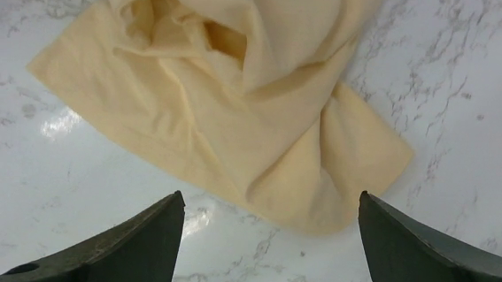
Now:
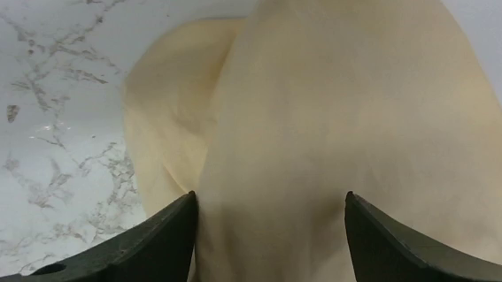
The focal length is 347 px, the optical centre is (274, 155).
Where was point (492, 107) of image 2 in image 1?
out of view
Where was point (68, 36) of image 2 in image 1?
out of view
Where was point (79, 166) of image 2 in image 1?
out of view
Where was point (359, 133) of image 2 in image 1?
out of view
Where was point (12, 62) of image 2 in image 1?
out of view
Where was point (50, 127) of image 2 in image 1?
out of view
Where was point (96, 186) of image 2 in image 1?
out of view
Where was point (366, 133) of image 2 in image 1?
out of view
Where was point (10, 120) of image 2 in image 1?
out of view
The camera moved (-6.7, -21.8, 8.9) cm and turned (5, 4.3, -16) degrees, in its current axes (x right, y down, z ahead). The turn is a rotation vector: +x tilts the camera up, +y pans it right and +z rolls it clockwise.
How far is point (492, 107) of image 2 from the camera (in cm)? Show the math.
Same point in image 1: out of view, so can't triangulate
Depth by eye ≈ 19.6 cm
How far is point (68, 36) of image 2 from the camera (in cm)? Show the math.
Same point in image 1: out of view, so can't triangulate
Depth by eye ≈ 20.8 cm
